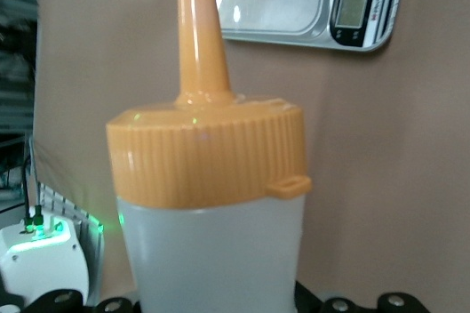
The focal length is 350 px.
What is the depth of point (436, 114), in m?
0.258
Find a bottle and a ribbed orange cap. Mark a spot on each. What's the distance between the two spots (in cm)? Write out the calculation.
Bottle: pixel (212, 183), depth ≈ 8.1 cm
Ribbed orange cap: pixel (214, 148), depth ≈ 8.0 cm
Difference across the image ≈ 0.8 cm
Depth difference = 8.1 − 8.0 = 0.1 cm
Total distance = √(difference across the image² + depth difference²) = √(0.8² + 0.1²) = 0.8 cm
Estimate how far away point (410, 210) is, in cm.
27.1
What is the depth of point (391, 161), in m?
0.279
